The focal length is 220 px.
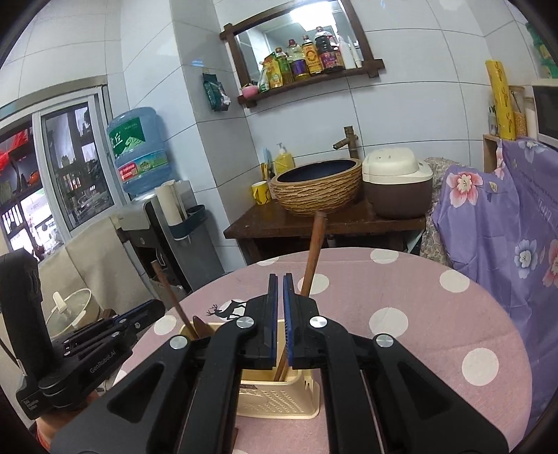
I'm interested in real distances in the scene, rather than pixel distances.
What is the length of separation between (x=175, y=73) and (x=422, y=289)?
3.746ft

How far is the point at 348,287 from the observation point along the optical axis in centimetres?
41.3

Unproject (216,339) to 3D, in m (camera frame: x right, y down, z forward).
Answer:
(-0.024, 0.043, 0.070)

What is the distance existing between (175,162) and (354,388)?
107.6 centimetres

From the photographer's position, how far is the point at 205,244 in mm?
1028

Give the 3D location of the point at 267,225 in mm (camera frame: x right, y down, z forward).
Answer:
(-47, 1, 832)

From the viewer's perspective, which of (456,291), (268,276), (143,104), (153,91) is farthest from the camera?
(143,104)

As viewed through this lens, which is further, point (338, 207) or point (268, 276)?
point (338, 207)

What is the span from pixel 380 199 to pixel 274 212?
48.0 cm

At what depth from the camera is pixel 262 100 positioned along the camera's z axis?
101.4cm

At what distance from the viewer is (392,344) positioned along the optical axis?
65mm

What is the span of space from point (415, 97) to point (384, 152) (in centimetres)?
46.2

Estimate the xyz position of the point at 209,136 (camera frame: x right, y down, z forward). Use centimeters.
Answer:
(-30.8, -38.9, 85.2)

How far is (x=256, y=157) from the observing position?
3.844ft

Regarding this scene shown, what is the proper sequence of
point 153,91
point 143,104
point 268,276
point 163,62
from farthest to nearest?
point 143,104, point 153,91, point 163,62, point 268,276

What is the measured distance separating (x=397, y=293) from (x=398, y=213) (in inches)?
12.13

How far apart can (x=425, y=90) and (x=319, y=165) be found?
0.671 m

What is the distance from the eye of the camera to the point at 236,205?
100.7 centimetres

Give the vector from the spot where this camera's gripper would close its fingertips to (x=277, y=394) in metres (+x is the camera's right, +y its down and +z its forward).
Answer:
(-0.003, 0.117, 0.021)

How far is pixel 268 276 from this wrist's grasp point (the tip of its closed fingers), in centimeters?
41.1

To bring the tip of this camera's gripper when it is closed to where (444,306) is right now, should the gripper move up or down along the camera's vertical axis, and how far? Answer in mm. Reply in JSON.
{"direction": "down", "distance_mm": 108}

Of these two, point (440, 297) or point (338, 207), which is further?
point (338, 207)

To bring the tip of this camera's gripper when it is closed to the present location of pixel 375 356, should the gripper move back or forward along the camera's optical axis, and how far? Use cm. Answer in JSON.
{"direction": "back", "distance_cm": 6.5}

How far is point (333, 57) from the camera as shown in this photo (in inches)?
27.04

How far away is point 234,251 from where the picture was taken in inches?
40.78

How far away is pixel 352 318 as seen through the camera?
1.117 ft

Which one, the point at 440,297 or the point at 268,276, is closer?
the point at 440,297
